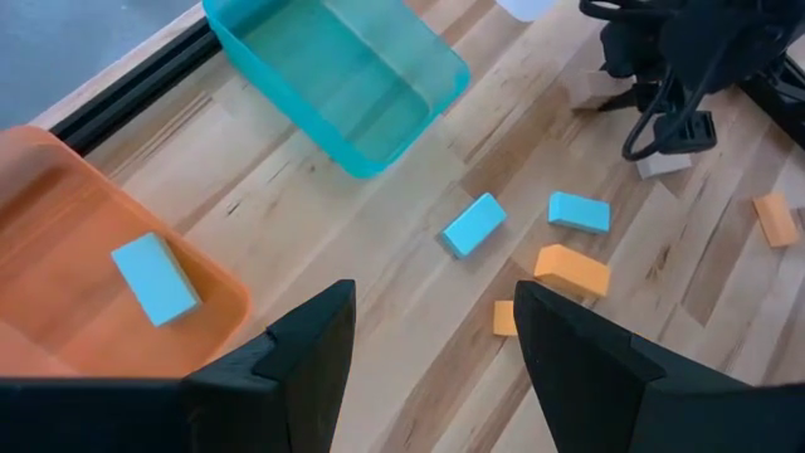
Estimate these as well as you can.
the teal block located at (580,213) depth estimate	402 mm.
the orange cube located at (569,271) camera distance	369 mm.
